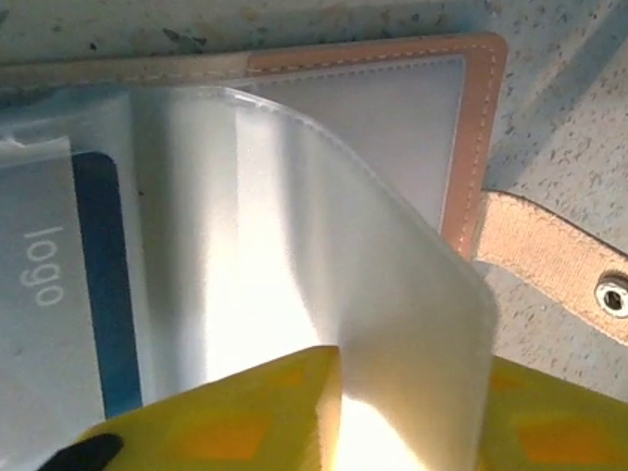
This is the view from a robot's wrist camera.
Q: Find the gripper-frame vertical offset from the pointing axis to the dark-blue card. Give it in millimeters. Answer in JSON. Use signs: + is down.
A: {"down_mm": -19}
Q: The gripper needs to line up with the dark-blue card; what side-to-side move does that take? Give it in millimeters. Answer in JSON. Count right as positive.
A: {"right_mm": -40}
